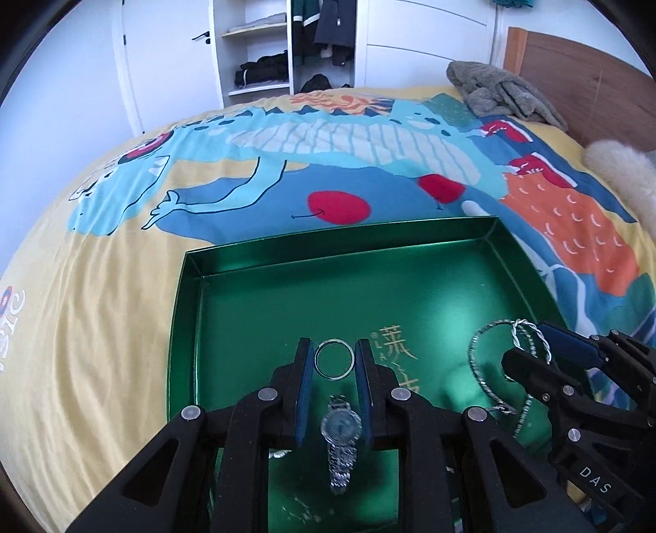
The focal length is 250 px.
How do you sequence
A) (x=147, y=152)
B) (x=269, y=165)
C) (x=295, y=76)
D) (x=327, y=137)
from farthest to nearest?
(x=295, y=76), (x=147, y=152), (x=327, y=137), (x=269, y=165)

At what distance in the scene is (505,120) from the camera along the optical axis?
0.408 meters

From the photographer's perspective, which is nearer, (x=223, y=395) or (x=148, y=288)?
(x=223, y=395)

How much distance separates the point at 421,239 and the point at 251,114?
57.1 cm

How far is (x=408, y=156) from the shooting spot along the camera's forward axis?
13.28 inches

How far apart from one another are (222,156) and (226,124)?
8.58 inches

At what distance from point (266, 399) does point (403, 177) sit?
28.8cm

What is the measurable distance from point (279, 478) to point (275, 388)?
85 millimetres

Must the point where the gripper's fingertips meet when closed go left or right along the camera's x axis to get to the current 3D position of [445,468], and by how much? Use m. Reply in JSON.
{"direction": "right", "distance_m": 0.028}

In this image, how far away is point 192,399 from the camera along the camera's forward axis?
13.7 cm

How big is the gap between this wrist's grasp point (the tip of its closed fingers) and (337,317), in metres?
0.054

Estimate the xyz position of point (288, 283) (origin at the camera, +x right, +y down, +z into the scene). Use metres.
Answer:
(-0.036, 0.004, 0.200)

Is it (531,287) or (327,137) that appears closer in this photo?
(531,287)

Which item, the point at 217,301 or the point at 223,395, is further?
the point at 217,301

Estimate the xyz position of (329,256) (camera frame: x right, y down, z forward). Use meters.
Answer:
(-0.003, -0.019, 0.215)

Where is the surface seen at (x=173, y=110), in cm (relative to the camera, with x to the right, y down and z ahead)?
(-128.0, -134.6, 136.6)

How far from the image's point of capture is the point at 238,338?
17.1 cm

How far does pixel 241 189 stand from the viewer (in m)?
0.285

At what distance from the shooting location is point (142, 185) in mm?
324

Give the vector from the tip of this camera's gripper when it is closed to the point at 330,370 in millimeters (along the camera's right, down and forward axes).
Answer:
(-2, 26, 29)

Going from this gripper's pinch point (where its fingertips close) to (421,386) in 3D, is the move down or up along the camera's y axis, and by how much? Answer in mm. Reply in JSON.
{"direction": "down", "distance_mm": 37}

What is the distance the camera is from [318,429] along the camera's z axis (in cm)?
13.5

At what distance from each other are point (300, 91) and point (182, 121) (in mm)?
797

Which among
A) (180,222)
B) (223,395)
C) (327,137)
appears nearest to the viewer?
(223,395)

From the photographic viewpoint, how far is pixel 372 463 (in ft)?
0.400

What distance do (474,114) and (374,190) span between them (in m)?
0.475

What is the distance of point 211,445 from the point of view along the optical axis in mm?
60
